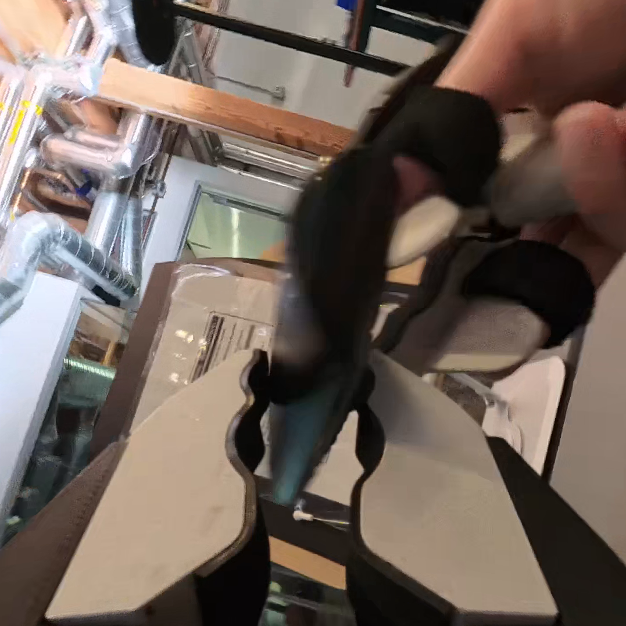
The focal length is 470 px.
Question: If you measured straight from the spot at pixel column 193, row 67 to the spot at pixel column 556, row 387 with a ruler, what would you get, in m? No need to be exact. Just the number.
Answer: 4.23

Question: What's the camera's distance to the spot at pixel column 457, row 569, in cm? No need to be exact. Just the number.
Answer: 6

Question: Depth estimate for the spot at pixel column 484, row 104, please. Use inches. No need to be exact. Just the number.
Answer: 6

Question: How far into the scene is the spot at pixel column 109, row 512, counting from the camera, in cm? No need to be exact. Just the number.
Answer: 7

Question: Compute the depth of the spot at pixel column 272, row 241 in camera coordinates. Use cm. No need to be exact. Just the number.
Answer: 492

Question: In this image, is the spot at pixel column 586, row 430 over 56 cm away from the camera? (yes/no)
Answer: No

